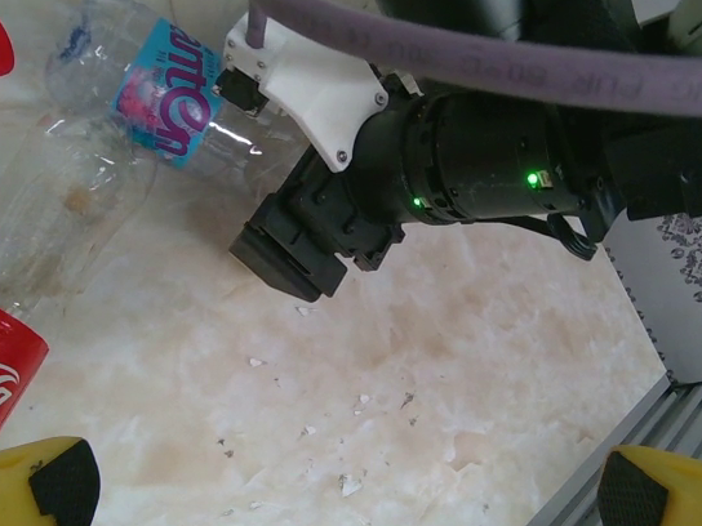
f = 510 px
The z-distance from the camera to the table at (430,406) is 37.2 cm.
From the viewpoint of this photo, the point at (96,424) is 24.7 cm away.
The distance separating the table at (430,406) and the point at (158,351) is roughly 19.9 cm.
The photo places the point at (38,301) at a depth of 25.2 cm.
